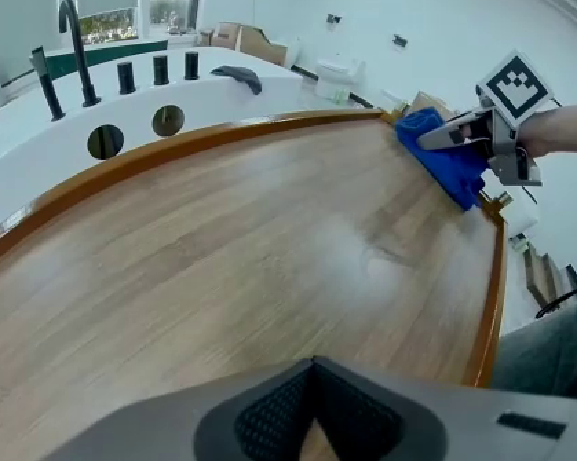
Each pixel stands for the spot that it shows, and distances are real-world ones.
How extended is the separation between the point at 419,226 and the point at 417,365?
0.446ft

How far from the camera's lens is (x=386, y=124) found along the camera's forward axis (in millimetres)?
326

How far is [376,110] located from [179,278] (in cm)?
38.5

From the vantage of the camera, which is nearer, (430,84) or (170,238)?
(170,238)

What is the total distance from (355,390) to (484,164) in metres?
0.336

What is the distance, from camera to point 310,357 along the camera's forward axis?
4.00 inches

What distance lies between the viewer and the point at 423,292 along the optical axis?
0.143 meters

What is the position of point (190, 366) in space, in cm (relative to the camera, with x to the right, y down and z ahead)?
(-5.0, 6.6, 8.7)

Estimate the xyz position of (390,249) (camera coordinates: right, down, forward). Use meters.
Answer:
(0.085, 0.015, 0.161)

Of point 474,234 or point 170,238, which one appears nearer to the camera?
point 170,238

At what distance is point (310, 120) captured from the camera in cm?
23.8

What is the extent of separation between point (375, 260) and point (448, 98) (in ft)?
10.057

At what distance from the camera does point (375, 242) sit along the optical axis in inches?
6.35

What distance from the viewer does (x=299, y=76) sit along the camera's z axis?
2.715ft

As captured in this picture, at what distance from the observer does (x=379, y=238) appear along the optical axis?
16.5 centimetres

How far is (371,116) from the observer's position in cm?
31.7

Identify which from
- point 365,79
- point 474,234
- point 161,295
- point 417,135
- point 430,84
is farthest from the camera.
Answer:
point 365,79

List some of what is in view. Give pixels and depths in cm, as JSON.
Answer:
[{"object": "wooden bench", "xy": [189, 260], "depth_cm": 11.9}]
